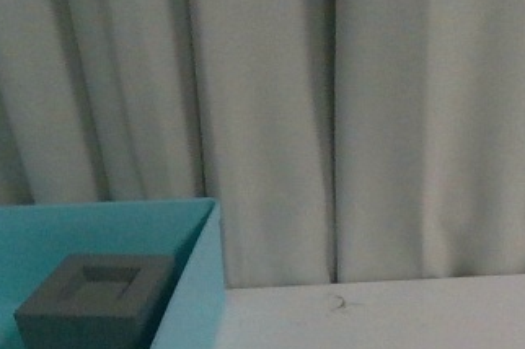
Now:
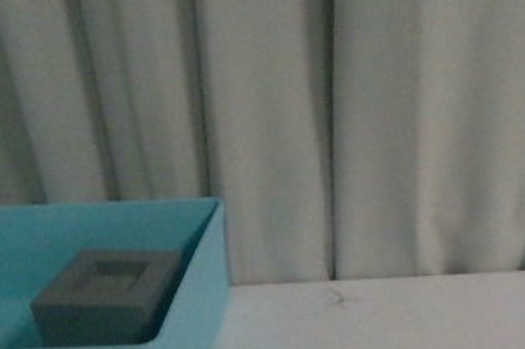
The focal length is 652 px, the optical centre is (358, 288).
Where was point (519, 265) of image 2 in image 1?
out of view
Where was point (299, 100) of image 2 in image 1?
[298, 95]
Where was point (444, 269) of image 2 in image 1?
[450, 272]
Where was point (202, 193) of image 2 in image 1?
[198, 193]
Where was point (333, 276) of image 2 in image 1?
[335, 279]
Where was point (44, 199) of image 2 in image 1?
[31, 199]
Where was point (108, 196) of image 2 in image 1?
[98, 196]
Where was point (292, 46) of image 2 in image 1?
[292, 38]
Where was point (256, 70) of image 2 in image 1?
[254, 64]
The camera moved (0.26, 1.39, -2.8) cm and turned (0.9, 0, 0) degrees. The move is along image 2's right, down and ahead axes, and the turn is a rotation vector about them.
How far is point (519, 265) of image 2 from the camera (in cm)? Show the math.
In image 1: out of view, so can't triangulate
Depth ≈ 68.7 cm
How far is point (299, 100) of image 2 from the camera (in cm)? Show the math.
In image 1: (298, 95)
Lens distortion: small
Corrected for the turn = (298, 95) rotated by (-0.9, 0, 0) degrees = (298, 106)
Shift in y = 106 - 100 = 6 px, too small to triangulate
Depth ≈ 56.7 cm
